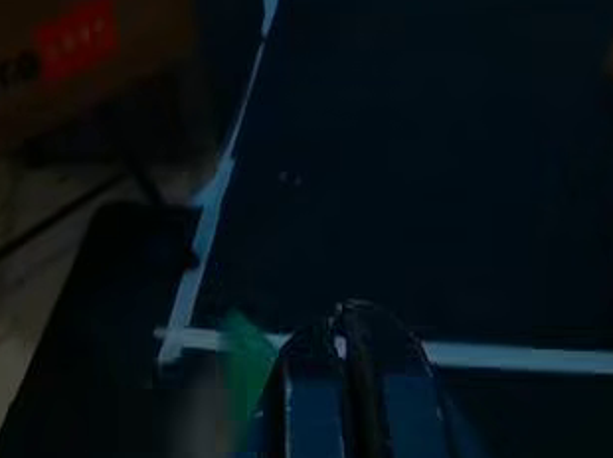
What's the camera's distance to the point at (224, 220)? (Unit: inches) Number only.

52.7

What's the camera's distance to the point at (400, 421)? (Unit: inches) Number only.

3.0

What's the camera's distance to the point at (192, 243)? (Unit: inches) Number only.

51.2

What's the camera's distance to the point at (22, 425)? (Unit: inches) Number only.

42.2

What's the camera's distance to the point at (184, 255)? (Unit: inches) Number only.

50.5

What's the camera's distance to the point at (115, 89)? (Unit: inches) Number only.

36.7

